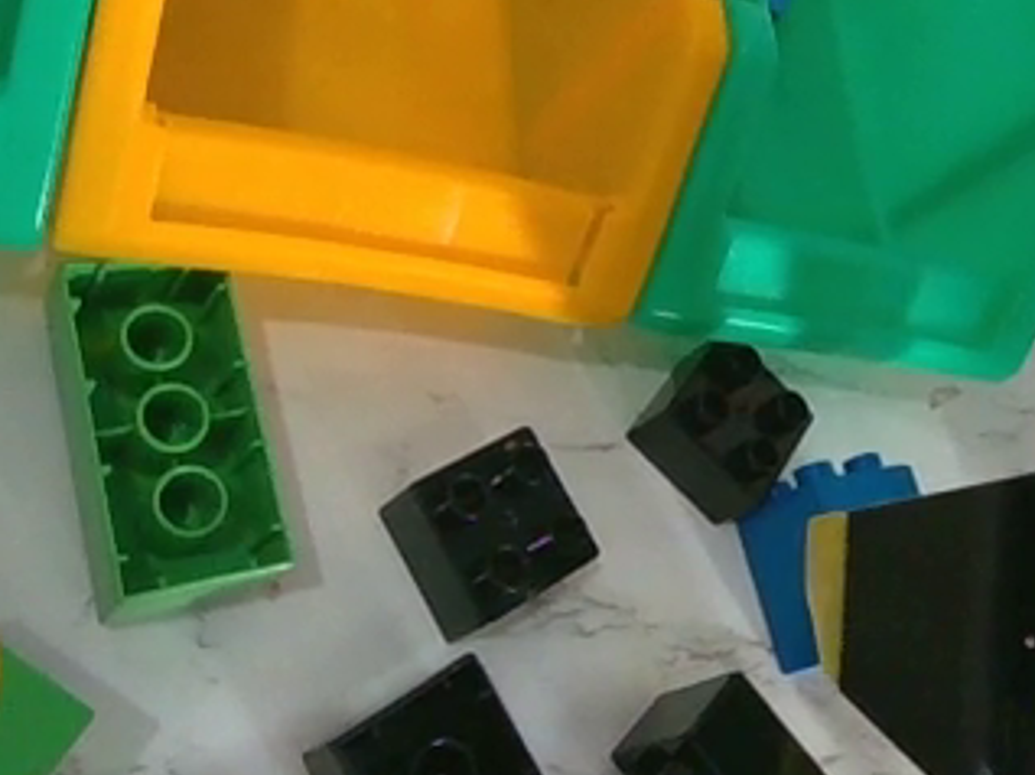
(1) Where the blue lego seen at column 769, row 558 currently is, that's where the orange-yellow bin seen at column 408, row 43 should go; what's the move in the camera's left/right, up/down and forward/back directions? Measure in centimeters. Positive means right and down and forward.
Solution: [8.9, 12.4, -2.3]
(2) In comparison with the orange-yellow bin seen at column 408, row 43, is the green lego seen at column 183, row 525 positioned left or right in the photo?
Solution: left
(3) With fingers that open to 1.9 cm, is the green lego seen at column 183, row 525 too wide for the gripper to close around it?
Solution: Yes
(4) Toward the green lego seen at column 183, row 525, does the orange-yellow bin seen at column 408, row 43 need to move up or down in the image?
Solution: down
